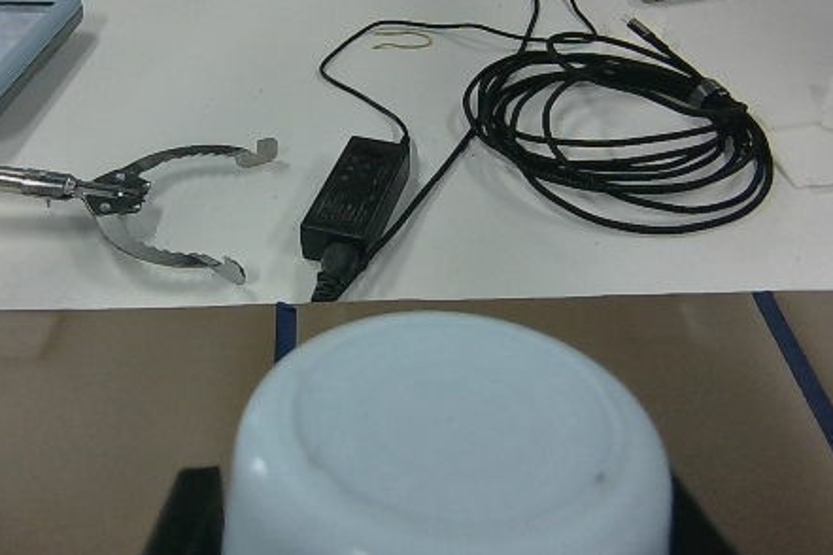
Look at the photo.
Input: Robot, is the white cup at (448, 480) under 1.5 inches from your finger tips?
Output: no
